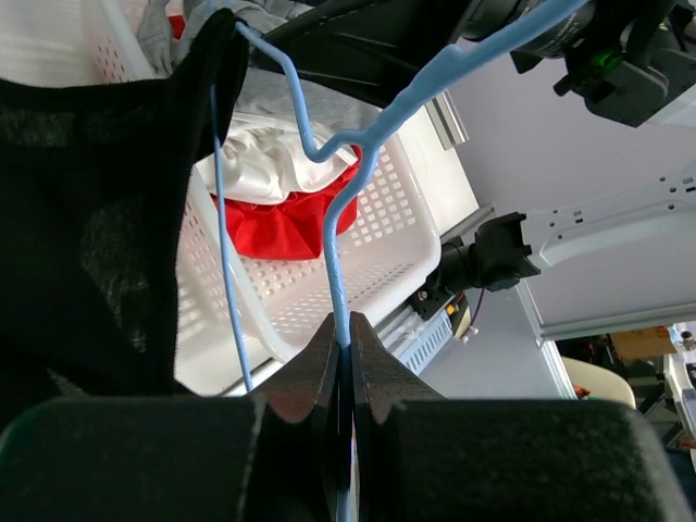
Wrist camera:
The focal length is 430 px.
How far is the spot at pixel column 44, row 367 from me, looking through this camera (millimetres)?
259

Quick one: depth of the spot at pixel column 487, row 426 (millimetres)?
32

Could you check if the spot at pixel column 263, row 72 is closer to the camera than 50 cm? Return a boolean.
true

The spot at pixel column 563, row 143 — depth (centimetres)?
75.9

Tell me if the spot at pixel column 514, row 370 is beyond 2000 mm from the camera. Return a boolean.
false

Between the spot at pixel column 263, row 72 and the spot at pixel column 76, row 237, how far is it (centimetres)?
17.3

